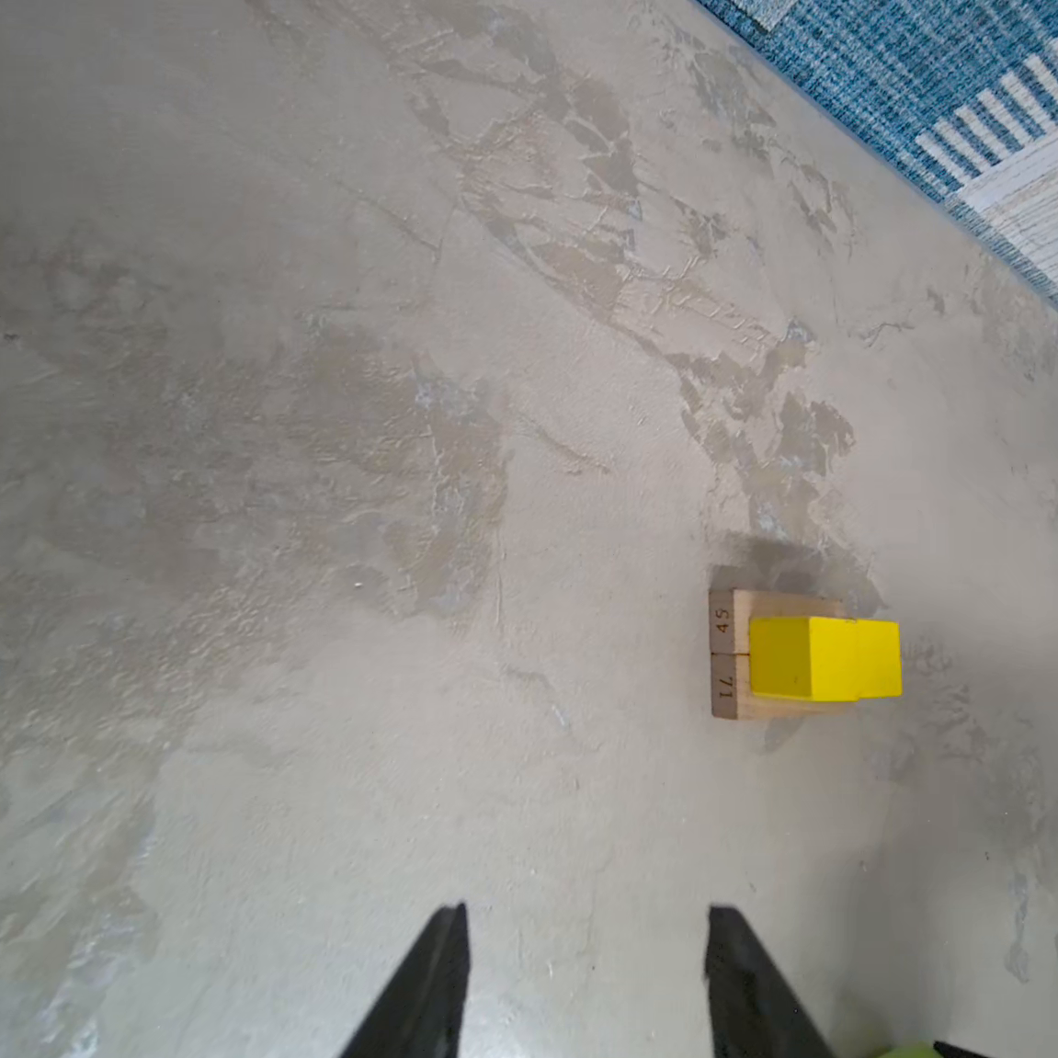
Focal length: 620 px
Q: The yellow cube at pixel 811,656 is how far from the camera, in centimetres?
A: approximately 23.2 cm
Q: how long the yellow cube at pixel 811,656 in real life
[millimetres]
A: approximately 66 mm
